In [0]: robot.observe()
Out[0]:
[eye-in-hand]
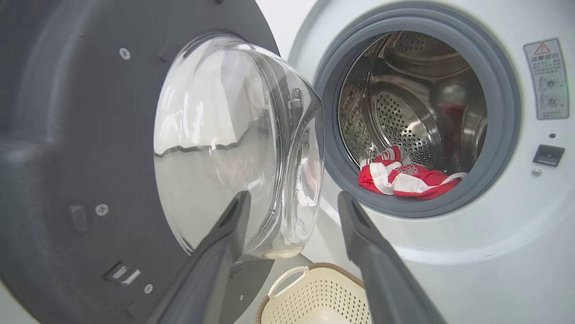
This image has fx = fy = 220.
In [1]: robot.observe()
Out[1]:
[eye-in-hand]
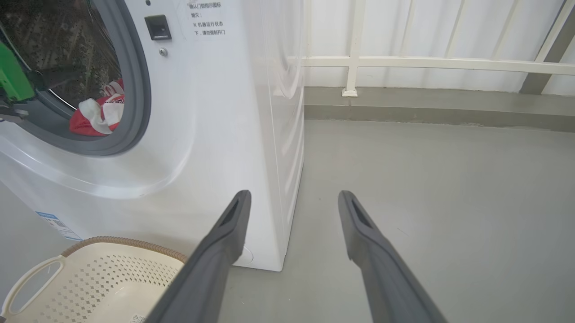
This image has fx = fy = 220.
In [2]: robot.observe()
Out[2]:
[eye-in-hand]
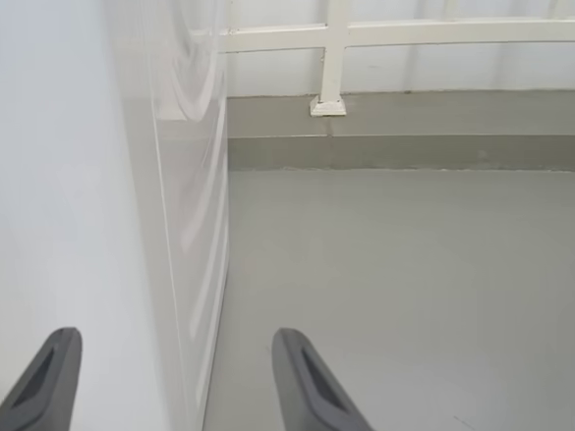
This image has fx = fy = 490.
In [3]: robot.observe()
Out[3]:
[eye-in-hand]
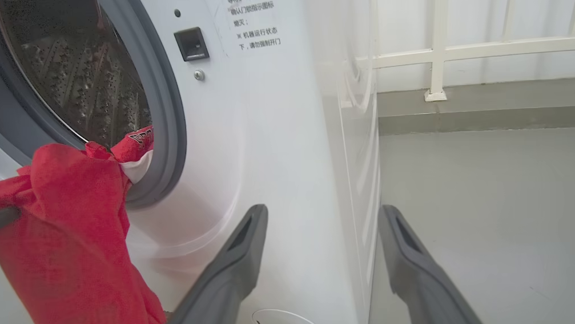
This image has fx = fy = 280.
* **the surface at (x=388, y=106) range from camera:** 41.2 in
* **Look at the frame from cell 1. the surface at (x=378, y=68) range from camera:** 42.5 in
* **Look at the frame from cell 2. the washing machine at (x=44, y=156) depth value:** 8.4 in
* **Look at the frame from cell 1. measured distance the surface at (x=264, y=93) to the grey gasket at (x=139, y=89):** 5.9 in
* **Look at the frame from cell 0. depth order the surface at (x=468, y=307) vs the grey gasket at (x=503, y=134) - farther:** the surface at (x=468, y=307)
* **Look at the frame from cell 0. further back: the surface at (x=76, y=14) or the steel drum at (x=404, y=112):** the steel drum at (x=404, y=112)
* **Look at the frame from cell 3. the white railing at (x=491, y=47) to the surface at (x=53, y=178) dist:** 45.3 in
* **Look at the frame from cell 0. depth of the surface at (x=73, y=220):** 4.7 in
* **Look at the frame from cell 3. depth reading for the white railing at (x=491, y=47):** 35.0 in
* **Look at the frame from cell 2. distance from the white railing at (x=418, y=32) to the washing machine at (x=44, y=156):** 40.1 in
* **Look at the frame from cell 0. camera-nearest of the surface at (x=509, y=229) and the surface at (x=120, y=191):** the surface at (x=120, y=191)
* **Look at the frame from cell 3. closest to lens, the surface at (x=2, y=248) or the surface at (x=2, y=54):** the surface at (x=2, y=248)
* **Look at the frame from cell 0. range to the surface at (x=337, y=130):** 20.3 in
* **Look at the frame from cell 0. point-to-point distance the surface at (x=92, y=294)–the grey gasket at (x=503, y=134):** 16.2 in
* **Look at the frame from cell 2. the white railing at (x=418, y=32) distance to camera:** 43.7 in
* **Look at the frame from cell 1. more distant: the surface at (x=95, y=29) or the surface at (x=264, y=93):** the surface at (x=95, y=29)
